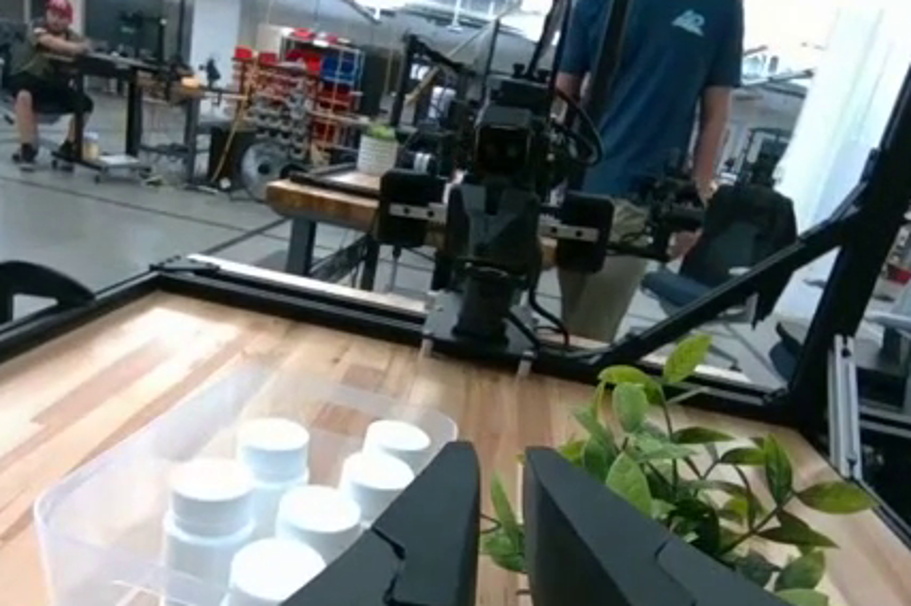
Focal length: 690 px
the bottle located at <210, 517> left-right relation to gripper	left
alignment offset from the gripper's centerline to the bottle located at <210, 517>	11.3 cm left; 11.1 cm down
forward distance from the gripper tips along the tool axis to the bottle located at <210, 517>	16.4 cm
